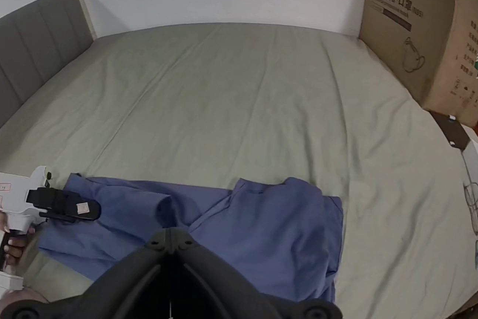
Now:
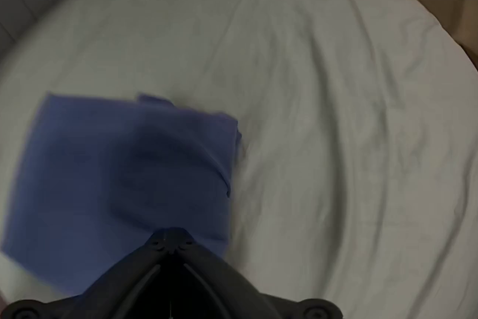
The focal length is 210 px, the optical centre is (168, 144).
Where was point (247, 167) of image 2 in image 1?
[265, 215]
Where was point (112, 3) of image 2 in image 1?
[151, 76]
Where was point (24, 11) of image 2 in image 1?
[54, 54]
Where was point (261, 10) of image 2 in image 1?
[270, 107]
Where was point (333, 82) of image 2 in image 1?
[314, 164]
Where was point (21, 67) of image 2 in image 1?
[66, 115]
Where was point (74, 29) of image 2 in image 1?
[119, 93]
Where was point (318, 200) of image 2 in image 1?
[303, 232]
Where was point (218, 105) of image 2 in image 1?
[246, 178]
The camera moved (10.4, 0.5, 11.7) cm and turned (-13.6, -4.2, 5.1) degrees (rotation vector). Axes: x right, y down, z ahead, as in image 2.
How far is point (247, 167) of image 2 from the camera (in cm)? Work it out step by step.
In image 1: (265, 215)
Lens distortion: too large to triangulate
Estimated depth ≈ 16.4 cm
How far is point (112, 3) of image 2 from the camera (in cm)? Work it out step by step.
In image 1: (151, 76)
Lens distortion: too large to triangulate
Estimated depth ≈ 42.5 cm
